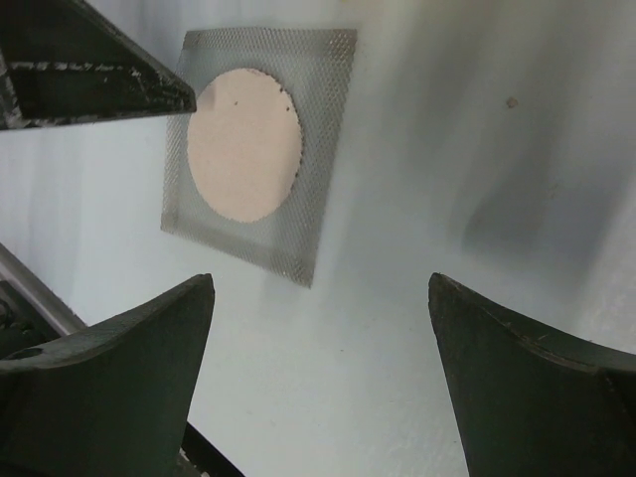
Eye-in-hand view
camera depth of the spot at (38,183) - 36 centimeters
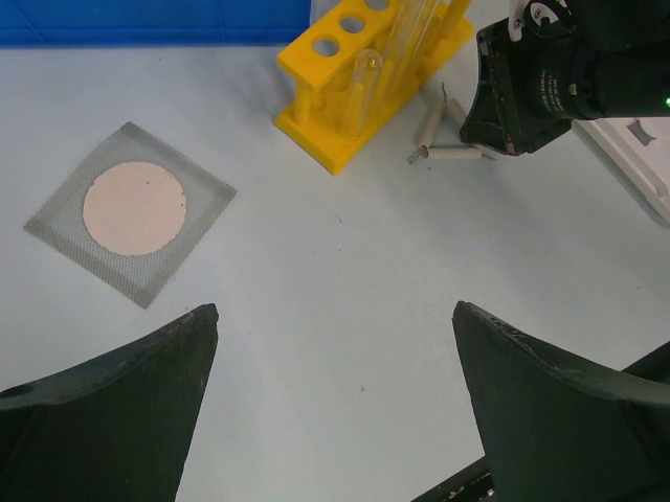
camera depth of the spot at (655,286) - 40 centimeters
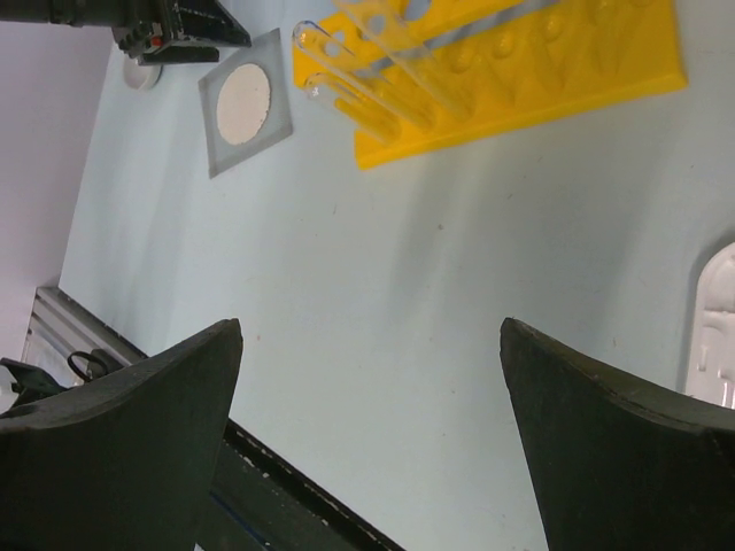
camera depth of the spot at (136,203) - 58 centimeters
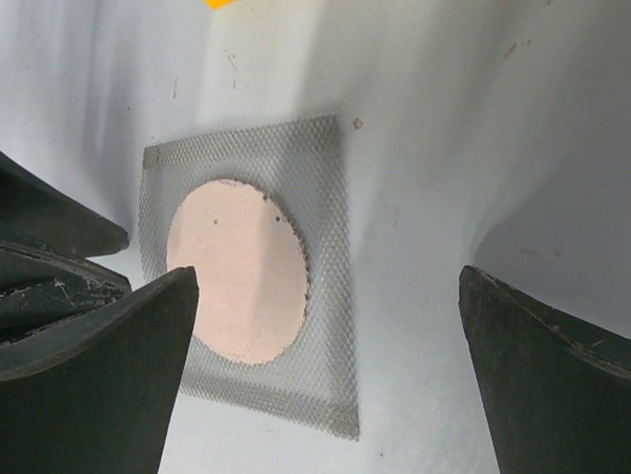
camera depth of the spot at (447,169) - 15 centimeters
